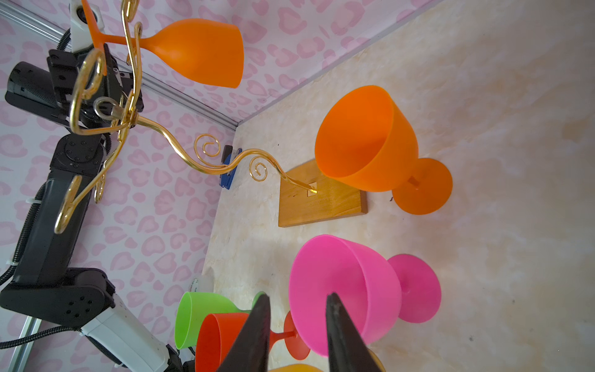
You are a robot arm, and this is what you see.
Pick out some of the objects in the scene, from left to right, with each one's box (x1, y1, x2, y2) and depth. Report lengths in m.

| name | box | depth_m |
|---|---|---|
| orange plastic goblet | [82, 0, 244, 88] | 0.283 |
| green plastic goblet | [174, 291, 264, 349] | 0.352 |
| blue clamp | [219, 148, 242, 190] | 0.777 |
| pink plastic goblet | [289, 235, 441, 356] | 0.143 |
| orange plastic goblet | [315, 86, 452, 215] | 0.175 |

